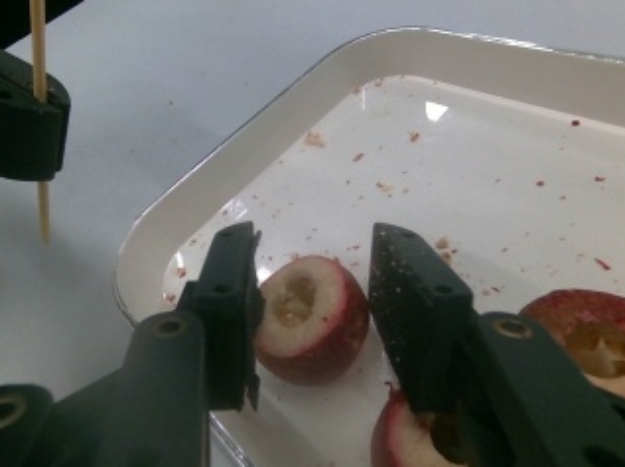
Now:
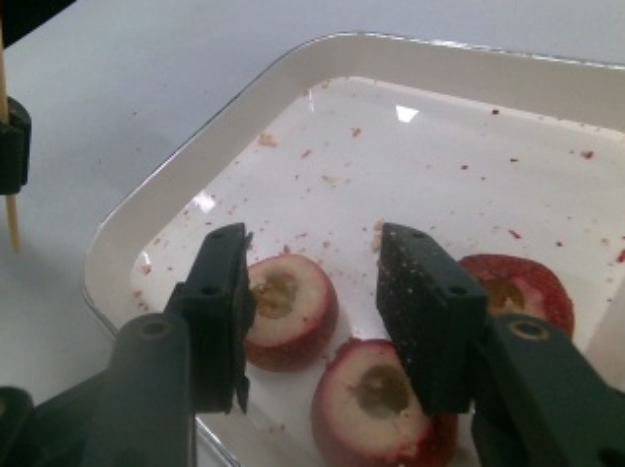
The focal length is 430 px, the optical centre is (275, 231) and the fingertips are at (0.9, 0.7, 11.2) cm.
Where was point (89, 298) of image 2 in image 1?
[120, 299]
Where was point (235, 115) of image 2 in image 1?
[282, 110]
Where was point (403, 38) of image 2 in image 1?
[469, 36]
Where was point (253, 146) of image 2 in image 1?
[299, 145]
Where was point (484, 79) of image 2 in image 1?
[562, 86]
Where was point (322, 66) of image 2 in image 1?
[376, 62]
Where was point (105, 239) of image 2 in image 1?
[139, 236]
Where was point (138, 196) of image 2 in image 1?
[177, 192]
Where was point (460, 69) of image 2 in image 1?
[534, 74]
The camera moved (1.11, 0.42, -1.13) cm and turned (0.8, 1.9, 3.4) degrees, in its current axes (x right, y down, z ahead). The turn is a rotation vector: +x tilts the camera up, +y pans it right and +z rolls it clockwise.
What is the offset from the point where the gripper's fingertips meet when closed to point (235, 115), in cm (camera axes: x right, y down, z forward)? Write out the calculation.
Match in image 1: (282, 110)
Lens distortion: small
Corrected for the turn = (282, 110) rotated by (-0.8, -1.9, -3.4) degrees = (261, 117)
Disparity in x = 261 - 235 = 26 px
Pixels from centre = 261 - 275 = -14 px
Depth = (focal length * move right - pixels from centre * move ahead) / disparity = (430 * 1.11 - (-14) * (-1.13)) / 26 = (477.3 - 15.82) / 26 = 461.48 / 26 = 17.7 cm
Right of the camera = (x - centre x) * depth / focal length = (235 - 275) * 17.7 / 430 = -1.6 cm
Down from the camera = (y - centre y) * depth / focal length = (115 - 231) * 17.7 / 430 = -4.8 cm
From the fingertips = (right, down, depth) - fingertips = (-1.6, -4.8, 17.7) - (0.9, 0.7, 11.2) = (-2.5, -5.5, 6.5) cm
Would the fingertips close on that exact spot? no
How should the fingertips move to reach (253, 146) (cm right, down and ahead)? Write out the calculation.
Match in image 1: (299, 145)
Lens distortion: small
Corrected for the turn = (299, 145) rotated by (-0.8, -1.9, -3.4) degrees = (280, 150)
Disparity in x = 280 - 253 = 27 px
Pixels from centre = 280 - 275 = 5 px
Depth = (focal length * move right - pixels from centre * move ahead) / disparity = (430 * 1.11 - 5 * (-1.13)) / 27 = (477.3 - (-5.65)) / 27 = 482.95 / 27 = 17.9 cm
Right of the camera = (x - centre x) * depth / focal length = (253 - 275) * 17.9 / 430 = -0.9 cm
Down from the camera = (y - centre y) * depth / focal length = (146 - 231) * 17.9 / 430 = -3.5 cm
From the fingertips = (right, down, depth) - fingertips = (-0.9, -3.5, 17.9) - (0.9, 0.7, 11.2) = (-1.8, -4.2, 6.7) cm
Would the fingertips close on that exact spot? no
